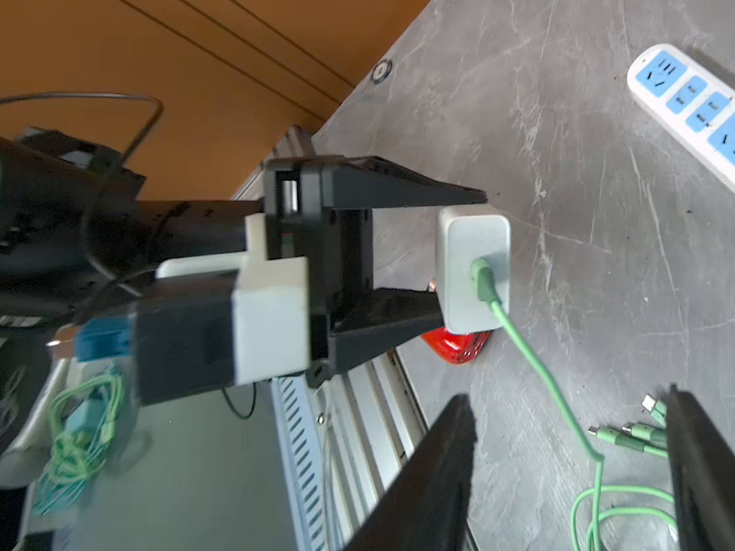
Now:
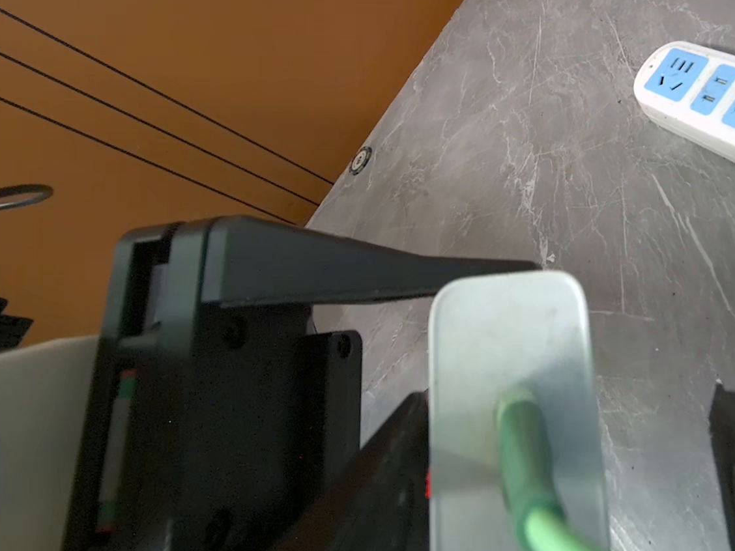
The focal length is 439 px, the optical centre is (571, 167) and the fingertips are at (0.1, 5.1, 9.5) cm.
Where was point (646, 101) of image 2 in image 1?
[634, 89]
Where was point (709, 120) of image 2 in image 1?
[677, 119]
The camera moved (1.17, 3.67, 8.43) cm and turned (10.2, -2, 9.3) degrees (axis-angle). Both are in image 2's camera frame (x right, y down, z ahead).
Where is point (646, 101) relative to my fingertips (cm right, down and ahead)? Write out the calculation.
In image 1: (634, 89)
Lens distortion: small
Corrected for the turn = (634, 89) rotated by (-10.2, 2, -9.3) degrees = (641, 157)
Disparity in y = 157 - 101 = 56 px
Pixels from centre = 157 - 167 = -10 px
Depth = (focal length * move down - pixels from centre * move ahead) / disparity = (439 * 3.67 - (-10) * 8.43) / 56 = (1611.13 - (-84.3)) / 56 = 1695.43 / 56 = 30.3 cm
Right of the camera: about 5.2 cm
Down from the camera: about -4.2 cm
Offset = (right, down, depth) - fingertips = (5.2, -4.2, 30.3) - (0.1, 5.1, 9.5) = (5.1, -9.3, 20.8) cm
Between the fingers? no
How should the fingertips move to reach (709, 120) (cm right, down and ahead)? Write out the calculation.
In image 1: (677, 119)
Lens distortion: small
Corrected for the turn = (677, 119) rotated by (-10.2, 2, -9.3) degrees = (690, 179)
Disparity in y = 179 - 120 = 59 px
Pixels from centre = 179 - 167 = 12 px
Depth = (focal length * move down - pixels from centre * move ahead) / disparity = (439 * 3.67 - 12 * 8.43) / 59 = (1611.13 - 101.16) / 59 = 1509.97 / 59 = 25.6 cm
Right of the camera: about 8.1 cm
Down from the camera: about -2.5 cm
Offset = (right, down, depth) - fingertips = (8.1, -2.5, 25.6) - (0.1, 5.1, 9.5) = (8.0, -7.6, 16.1) cm
Between the fingers? no
